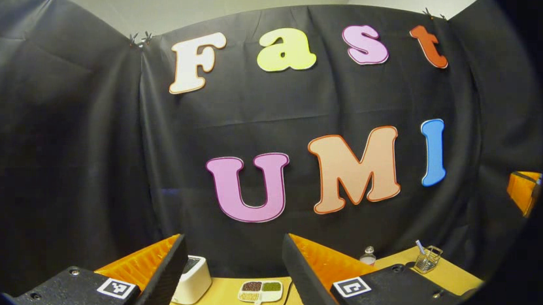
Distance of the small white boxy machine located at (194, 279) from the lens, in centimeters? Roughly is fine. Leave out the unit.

53

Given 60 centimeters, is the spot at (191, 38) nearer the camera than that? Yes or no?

no

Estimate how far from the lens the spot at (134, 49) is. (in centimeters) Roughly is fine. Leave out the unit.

77

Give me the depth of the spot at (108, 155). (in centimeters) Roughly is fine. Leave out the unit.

56

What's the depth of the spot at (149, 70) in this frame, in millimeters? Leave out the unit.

811

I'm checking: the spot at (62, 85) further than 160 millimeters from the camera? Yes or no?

yes

